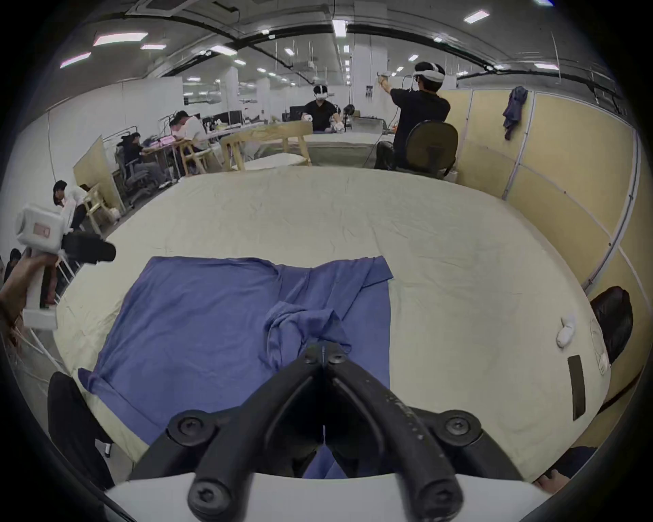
For this image, determine the depth of the surface at <248, 366>. I need it in mm. -> 222
Nearer to camera: the surface at <177, 143>, or the surface at <183, 262>? -> surface at <183, 262>
depth from camera for the surface at <248, 206>
I need it in mm. -> 565
What's the z-distance of the surface at <472, 195> from the camera? I need it in mm. -> 724
Is the surface at <241, 398> less than 88 mm from the camera? -> No.
In this picture, how far from the camera is the surface at <367, 343>? I need it in mm. -> 248
Compute the norm of the vector from the surface at <241, 398> to the surface at <248, 366>. I need it in mm. -> 46
